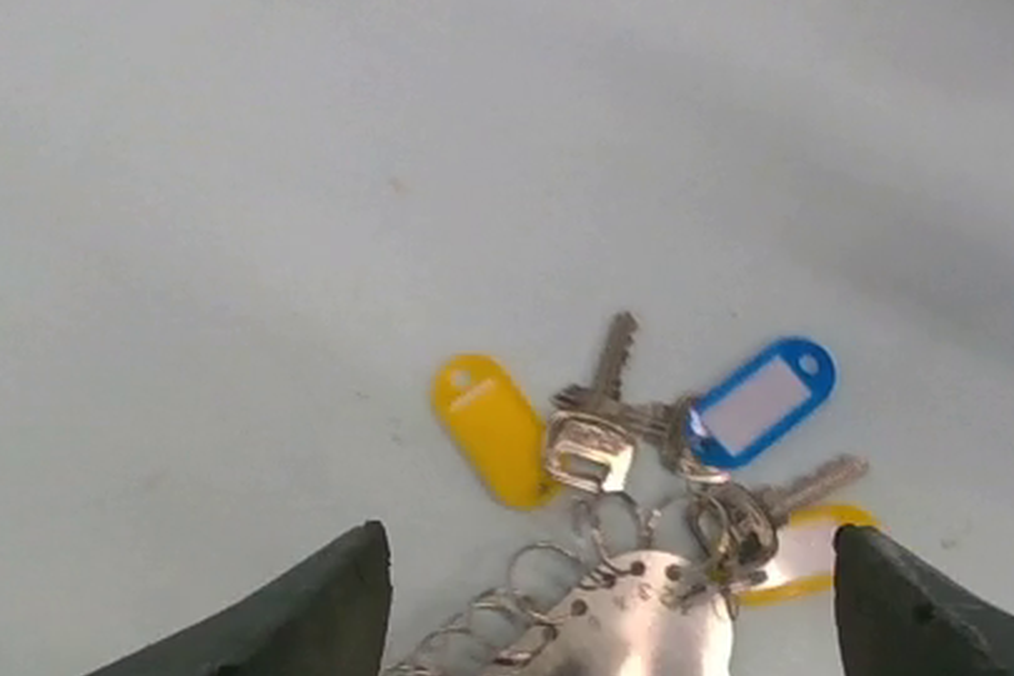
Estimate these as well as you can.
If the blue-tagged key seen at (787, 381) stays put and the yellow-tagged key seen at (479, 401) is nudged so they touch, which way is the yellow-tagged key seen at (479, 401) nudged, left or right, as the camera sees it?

right

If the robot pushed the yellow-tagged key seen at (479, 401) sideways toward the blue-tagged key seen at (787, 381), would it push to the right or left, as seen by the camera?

right

